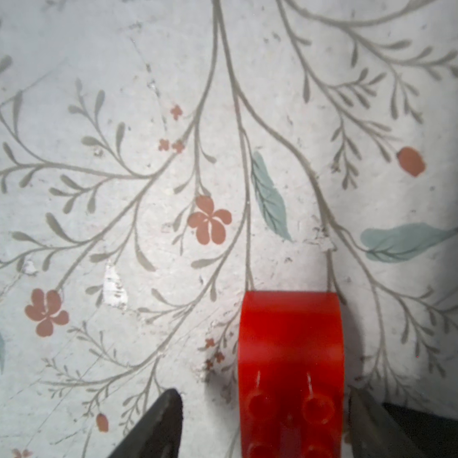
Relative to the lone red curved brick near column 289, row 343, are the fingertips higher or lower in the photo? Lower.
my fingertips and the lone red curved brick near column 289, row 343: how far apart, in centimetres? Approximately 2.7 centimetres.
